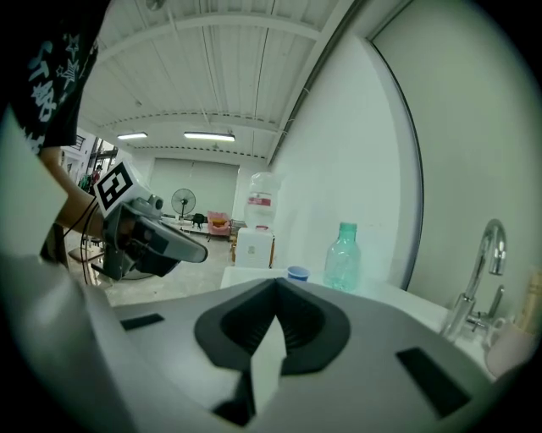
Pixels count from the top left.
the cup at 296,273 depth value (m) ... 0.37
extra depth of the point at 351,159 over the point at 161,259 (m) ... 0.44
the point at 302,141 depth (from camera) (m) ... 1.41
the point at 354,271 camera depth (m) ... 0.37
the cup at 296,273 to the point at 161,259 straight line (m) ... 0.34
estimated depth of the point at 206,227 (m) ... 4.05
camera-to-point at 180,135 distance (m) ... 3.01
